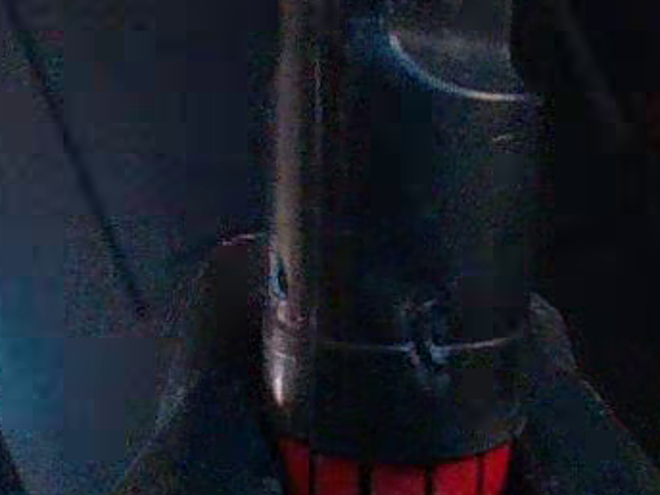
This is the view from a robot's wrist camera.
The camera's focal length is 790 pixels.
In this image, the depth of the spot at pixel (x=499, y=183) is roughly 2.3 in.
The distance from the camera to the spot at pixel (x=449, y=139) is 2.3 in.
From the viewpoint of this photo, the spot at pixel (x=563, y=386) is 2.7 in away.
